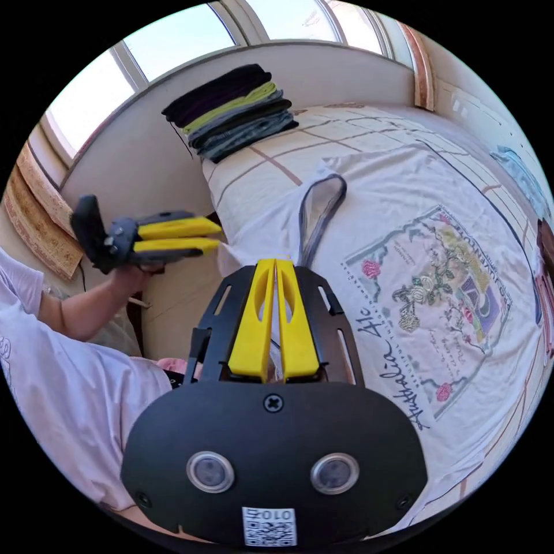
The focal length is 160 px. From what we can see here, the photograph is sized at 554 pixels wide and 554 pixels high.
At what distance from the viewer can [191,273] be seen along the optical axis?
1.12 m

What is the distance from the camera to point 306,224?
210 millimetres

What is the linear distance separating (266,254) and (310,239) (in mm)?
65

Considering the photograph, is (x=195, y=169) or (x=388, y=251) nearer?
(x=388, y=251)

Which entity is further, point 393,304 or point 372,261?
point 372,261

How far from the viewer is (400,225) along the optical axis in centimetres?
16.5

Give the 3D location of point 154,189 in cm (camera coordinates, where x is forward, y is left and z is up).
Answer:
(76.7, 79.9, 61.3)

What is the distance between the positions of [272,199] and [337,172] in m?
0.13

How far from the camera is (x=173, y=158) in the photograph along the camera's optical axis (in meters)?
0.66

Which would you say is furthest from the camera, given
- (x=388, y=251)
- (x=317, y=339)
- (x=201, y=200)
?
(x=201, y=200)

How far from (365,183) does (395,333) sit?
0.766ft

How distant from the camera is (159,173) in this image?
2.280ft

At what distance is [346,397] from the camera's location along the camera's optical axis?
1.78 inches

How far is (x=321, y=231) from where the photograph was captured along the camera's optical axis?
197mm

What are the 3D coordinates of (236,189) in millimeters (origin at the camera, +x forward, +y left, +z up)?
(319, 92, 209)

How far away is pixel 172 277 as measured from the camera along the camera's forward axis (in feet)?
3.86

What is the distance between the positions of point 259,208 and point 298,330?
243mm

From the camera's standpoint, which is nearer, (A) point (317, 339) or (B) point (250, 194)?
(A) point (317, 339)

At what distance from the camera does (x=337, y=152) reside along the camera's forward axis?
290 mm

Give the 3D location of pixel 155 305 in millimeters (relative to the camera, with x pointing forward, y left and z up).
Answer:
(1117, 1017, -181)

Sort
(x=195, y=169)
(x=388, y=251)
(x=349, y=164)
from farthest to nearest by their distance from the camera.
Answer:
(x=195, y=169)
(x=349, y=164)
(x=388, y=251)

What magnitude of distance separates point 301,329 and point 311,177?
277mm

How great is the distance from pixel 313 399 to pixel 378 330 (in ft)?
0.40
